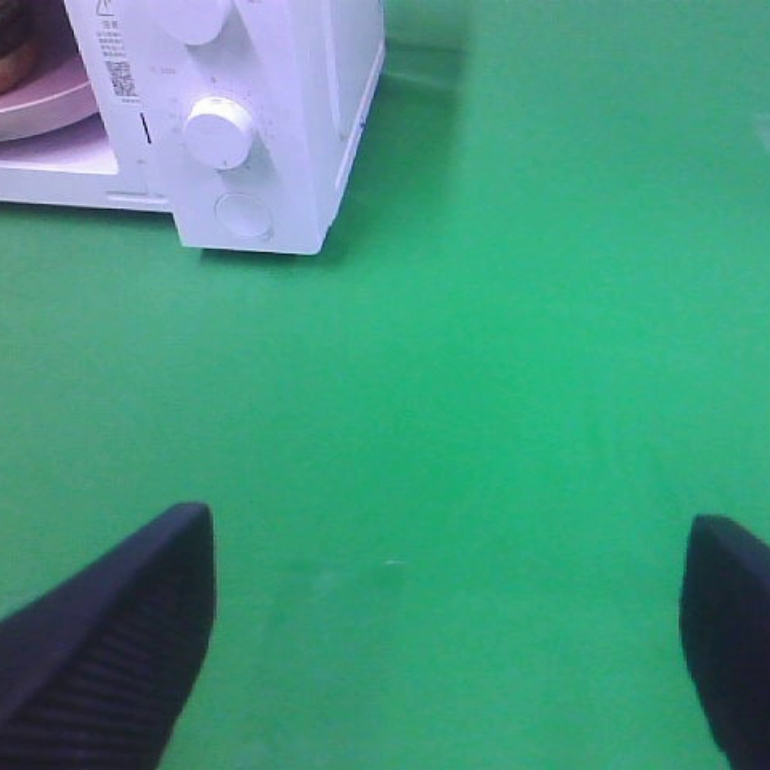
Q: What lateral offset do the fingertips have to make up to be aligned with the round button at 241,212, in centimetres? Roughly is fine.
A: Something like 12cm to the left.
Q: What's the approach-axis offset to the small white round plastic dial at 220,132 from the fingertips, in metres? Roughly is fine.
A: Approximately 0.35m.
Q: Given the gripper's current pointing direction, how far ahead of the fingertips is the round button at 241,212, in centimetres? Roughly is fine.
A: 39cm from the fingertips.
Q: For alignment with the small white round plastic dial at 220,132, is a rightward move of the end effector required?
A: no
